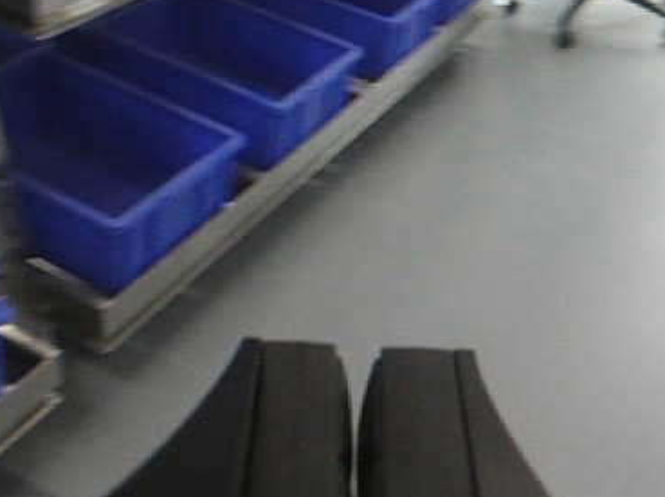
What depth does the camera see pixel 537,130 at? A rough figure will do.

approximately 235 cm

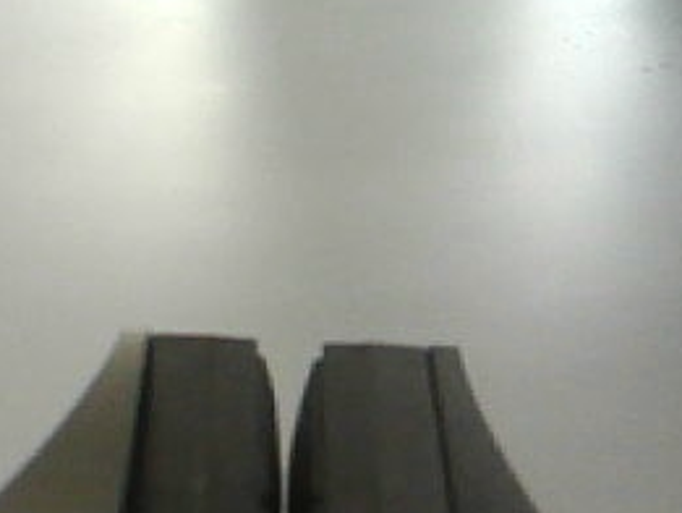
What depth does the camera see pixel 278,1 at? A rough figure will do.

approximately 238 cm

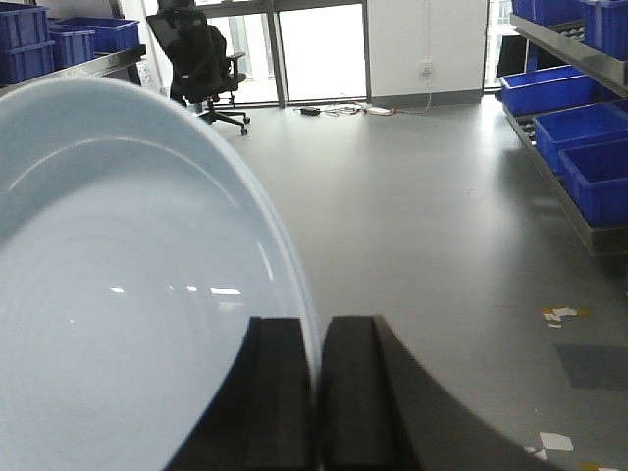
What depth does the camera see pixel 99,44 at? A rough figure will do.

approximately 309 cm

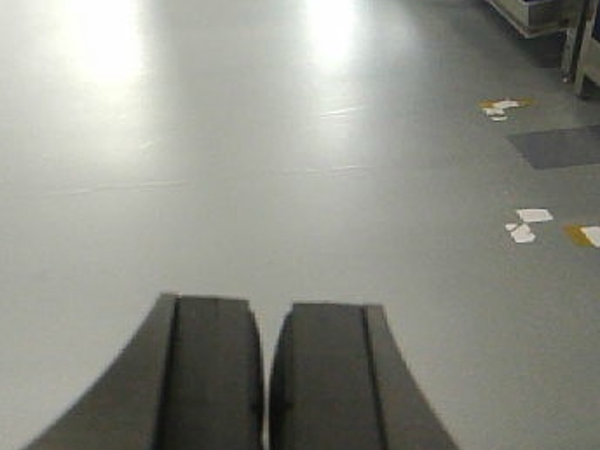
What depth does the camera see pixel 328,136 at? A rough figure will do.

approximately 214 cm

